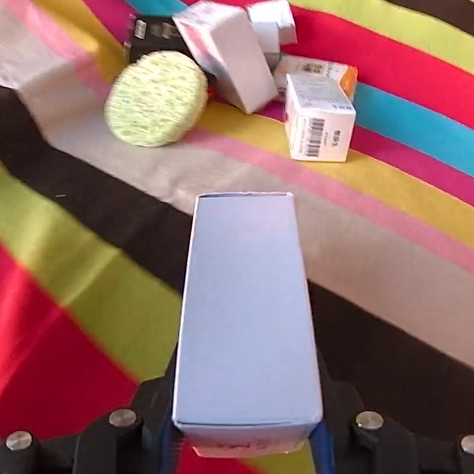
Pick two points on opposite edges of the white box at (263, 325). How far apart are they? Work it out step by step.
True size ≈ 3.7 cm
Endpoints: (180, 325), (313, 325)
Size in pixels = 313 − 180 = 133 px
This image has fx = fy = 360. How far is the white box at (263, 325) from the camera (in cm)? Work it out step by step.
Distance = focal length × true size / size in pixels = 360 × 3.7 / 133 = 10.0 cm
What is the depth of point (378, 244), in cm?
19.5
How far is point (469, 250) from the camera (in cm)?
19.4
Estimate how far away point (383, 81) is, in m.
0.300
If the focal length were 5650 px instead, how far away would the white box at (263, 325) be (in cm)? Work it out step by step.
Distance = focal length × true size / size in pixels = 5650 × 3.7 / 133 = 157.2 cm
